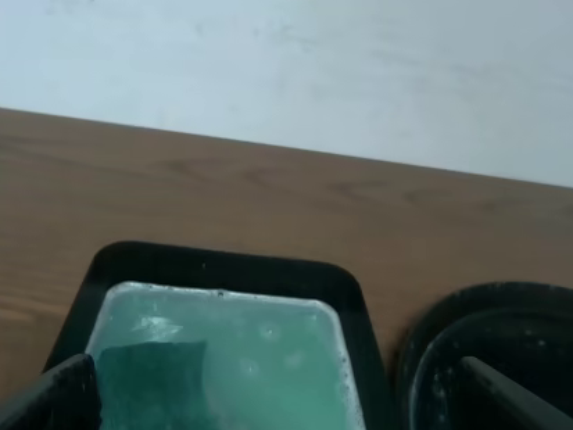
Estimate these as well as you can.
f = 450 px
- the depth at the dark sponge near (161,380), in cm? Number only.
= 23.8
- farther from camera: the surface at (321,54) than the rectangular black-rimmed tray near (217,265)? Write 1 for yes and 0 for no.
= 1
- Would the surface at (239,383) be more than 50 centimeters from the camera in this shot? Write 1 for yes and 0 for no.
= 0
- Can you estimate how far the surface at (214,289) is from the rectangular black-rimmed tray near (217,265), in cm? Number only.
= 1.8
